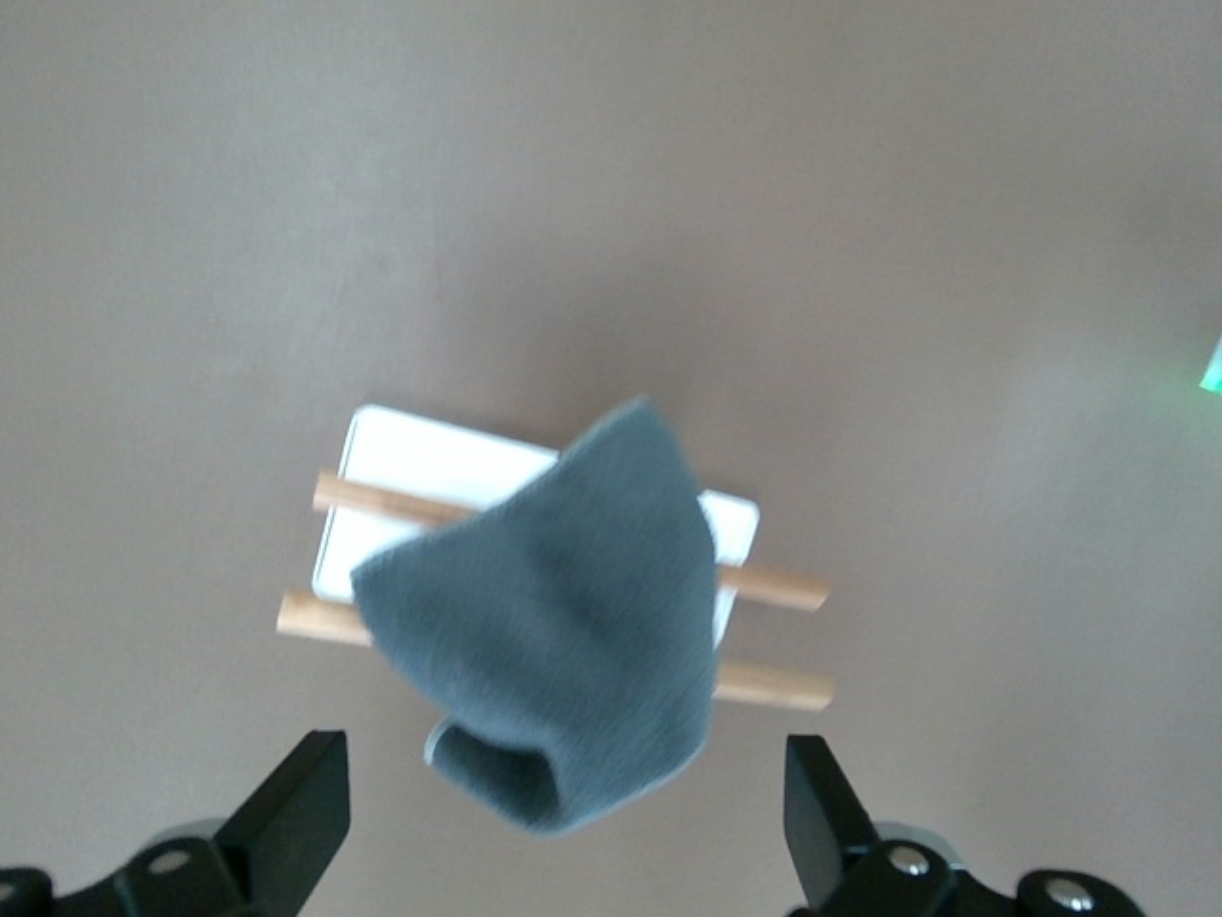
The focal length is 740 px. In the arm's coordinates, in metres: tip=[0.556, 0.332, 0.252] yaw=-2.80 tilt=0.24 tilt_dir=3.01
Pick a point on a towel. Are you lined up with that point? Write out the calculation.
Towel: pixel (548, 619)
Where the gripper would land: (534, 620)
Gap right in the image ~ 0.005 m
Gap up in the image ~ -0.001 m
Image right, in the arm's axes = (cos(yaw), sin(yaw)) = (cos(-2.80), sin(-2.80)) = (-0.942, -0.335)
Image up, in the arm's axes = (-sin(yaw), cos(yaw)) = (0.335, -0.942)
Move = gap right * image right + gap up * image up = 0.005 * (-0.942, -0.335) + (-0.001) * (0.335, -0.942) = (-0.005, -0.001) m
Target = tip + move = (0.556, 0.332) + (-0.005, -0.001) = (0.551, 0.331) m
Distance to move = sqrt((-0.005)**2 + (-0.001)**2) = 0.005 m
Lined up (within 0.02 m)? 0.005 < 0.02, so yes
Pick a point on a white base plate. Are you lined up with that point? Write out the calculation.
White base plate: pixel (396, 449)
Where the gripper would land: (534, 620)
Gap right in the image ~ -0.052 m
Gap up in the image ~ 0.028 m
Image right, in the arm's axes = (cos(yaw), sin(yaw)) = (cos(-2.80), sin(-2.80)) = (-0.942, -0.335)
Image up, in the arm's axes = (-sin(yaw), cos(yaw)) = (0.335, -0.942)
Move = gap right * image right + gap up * image up = -0.052 * (-0.942, -0.335) + 0.028 * (0.335, -0.942) = (0.058, -0.009) m
Target = tip + move = (0.556, 0.332) + (0.058, -0.009) = (0.614, 0.323) m
Distance to move = sqrt(0.058**2 + (-0.009)**2) = 0.059 m
Lined up (within 0.02 m)? 0.059 >= 0.02, so no
